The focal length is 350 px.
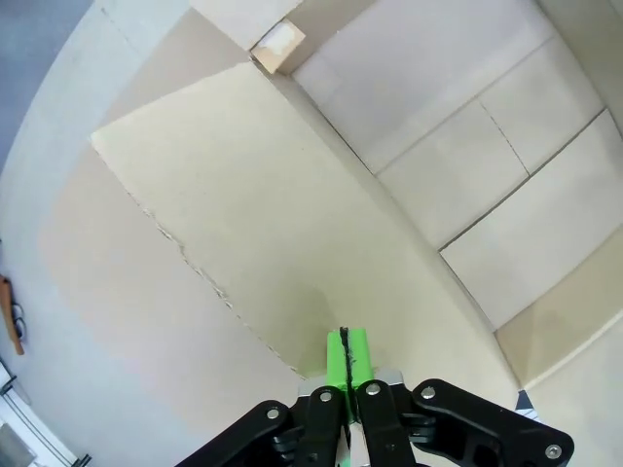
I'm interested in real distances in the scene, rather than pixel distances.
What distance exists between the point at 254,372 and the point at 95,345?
297 millimetres

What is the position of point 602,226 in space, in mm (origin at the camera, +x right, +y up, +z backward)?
(320, 12, -290)

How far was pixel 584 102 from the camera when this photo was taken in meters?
0.256

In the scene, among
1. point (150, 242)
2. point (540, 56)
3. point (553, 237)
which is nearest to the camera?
point (540, 56)

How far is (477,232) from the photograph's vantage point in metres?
0.323

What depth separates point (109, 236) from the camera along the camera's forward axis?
0.413 meters

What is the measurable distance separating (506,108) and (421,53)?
0.309ft

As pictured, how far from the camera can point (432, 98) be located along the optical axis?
11.48 inches

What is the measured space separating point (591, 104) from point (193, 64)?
41.1 cm

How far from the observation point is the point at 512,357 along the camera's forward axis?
294 millimetres

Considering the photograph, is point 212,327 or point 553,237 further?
point 212,327

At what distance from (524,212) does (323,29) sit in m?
0.261

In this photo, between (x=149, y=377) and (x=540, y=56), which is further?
(x=149, y=377)

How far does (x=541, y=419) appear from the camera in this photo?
23.0 cm

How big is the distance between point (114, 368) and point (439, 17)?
668mm

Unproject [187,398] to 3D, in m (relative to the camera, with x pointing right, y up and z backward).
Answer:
(-0.191, -0.253, -0.490)

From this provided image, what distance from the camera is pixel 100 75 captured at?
340mm

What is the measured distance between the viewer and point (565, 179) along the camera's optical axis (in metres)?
0.286

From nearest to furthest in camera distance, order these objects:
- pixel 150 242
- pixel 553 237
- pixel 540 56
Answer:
pixel 540 56 → pixel 553 237 → pixel 150 242

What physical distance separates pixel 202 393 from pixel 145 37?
483mm

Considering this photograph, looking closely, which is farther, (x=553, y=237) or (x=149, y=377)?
(x=149, y=377)

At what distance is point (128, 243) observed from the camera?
0.409 metres

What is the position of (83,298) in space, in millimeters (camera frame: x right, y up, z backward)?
(-354, -96, -467)
